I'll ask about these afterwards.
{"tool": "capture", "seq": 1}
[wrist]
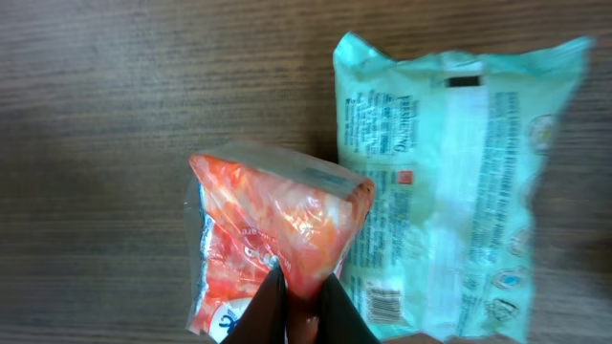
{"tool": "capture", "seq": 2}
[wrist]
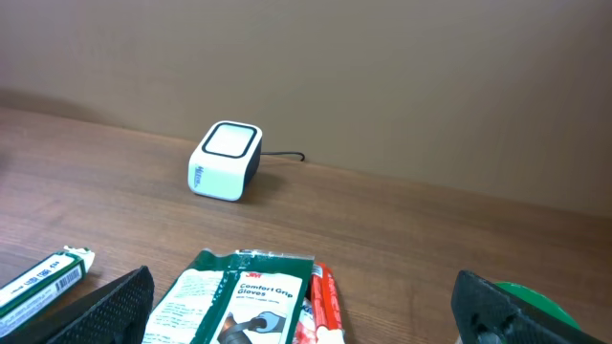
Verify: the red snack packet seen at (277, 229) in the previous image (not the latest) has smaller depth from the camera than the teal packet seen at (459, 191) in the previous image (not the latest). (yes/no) Yes
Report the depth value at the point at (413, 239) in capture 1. 115 millimeters
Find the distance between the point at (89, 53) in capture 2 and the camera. 645 millimeters
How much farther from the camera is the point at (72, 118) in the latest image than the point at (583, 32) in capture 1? 600 millimeters
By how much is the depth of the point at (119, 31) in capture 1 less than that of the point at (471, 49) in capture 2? 366 millimeters
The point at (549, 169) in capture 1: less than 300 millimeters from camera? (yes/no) Yes
